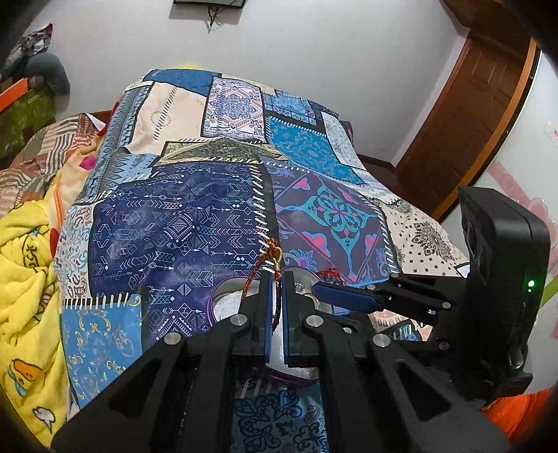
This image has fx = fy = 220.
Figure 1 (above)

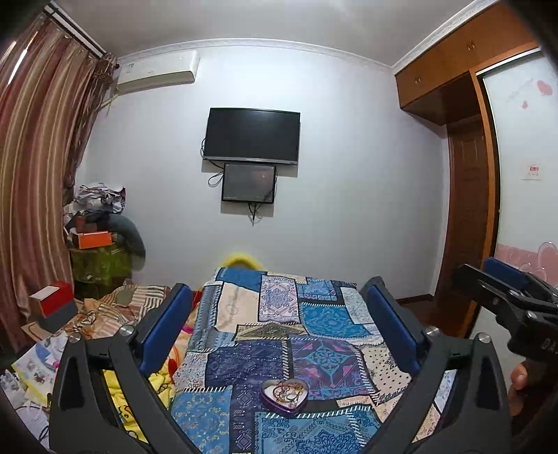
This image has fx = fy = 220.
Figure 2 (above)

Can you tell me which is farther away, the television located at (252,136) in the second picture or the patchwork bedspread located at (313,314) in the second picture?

the television

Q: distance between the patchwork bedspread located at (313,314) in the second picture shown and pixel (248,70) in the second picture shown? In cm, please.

192.4 cm

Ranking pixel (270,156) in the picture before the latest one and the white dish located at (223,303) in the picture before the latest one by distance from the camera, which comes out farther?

pixel (270,156) in the picture before the latest one

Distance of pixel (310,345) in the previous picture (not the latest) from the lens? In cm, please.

7.0 cm

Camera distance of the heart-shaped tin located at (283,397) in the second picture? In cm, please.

32.2 cm

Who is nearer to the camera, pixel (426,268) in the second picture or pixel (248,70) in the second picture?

pixel (248,70) in the second picture

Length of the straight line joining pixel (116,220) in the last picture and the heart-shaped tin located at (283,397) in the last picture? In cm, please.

162.4 cm

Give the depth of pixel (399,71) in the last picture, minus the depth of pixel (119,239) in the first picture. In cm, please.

138.7 cm

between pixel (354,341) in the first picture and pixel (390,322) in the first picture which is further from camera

pixel (390,322) in the first picture

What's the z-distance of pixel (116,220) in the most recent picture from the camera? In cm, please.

128.1 cm

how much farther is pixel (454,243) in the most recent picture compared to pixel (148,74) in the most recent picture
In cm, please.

38.0 cm

